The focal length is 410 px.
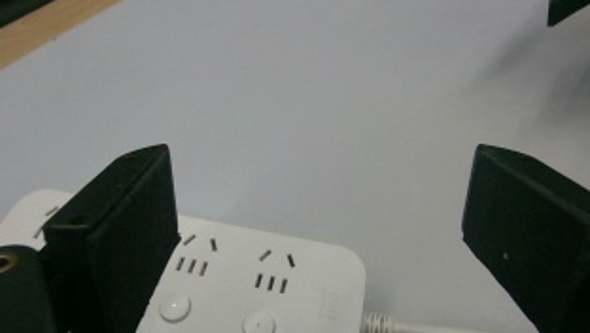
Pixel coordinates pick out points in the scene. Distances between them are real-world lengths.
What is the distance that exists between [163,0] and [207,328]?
0.359 metres

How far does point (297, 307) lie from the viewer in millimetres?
195

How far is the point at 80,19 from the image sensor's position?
0.436m

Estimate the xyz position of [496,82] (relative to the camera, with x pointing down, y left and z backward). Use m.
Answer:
(-0.069, -0.166, -0.343)

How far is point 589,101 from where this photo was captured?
32.6 cm

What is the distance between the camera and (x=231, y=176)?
0.286 m

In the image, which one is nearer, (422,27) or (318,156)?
(318,156)

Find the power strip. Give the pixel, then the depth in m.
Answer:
[224,294], 0.200 m

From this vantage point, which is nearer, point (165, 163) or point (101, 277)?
point (101, 277)

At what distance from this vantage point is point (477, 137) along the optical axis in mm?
305

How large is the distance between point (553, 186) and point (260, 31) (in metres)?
0.350

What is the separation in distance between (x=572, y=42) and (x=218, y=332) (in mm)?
391

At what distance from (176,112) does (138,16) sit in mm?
151

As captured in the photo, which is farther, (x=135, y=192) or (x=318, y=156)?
(x=318, y=156)

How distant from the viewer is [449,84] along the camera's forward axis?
0.343 meters

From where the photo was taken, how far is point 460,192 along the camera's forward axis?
0.899 feet

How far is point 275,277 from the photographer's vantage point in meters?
0.206

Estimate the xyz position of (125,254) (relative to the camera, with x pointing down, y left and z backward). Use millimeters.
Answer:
(18, 34, -81)
